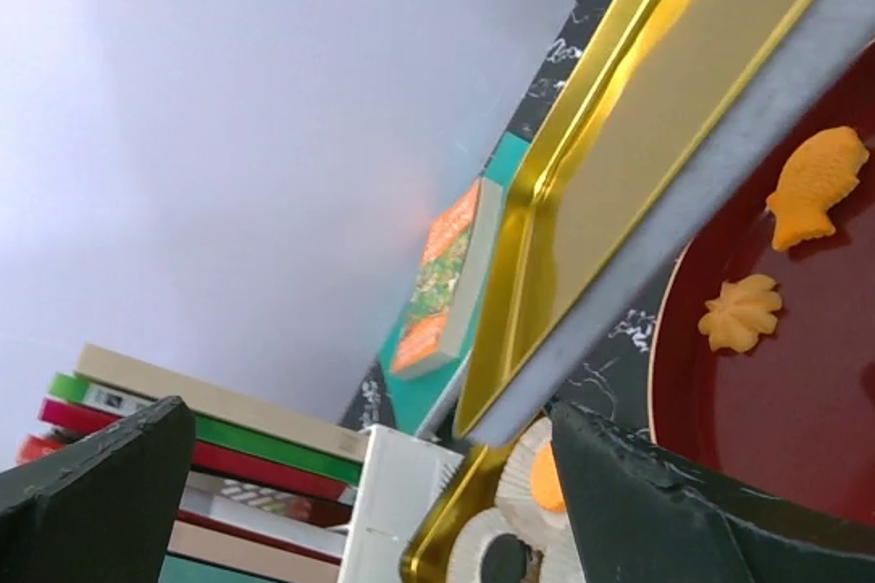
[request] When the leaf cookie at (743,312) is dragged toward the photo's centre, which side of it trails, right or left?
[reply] right
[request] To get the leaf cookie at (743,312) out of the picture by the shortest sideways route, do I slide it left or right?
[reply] right
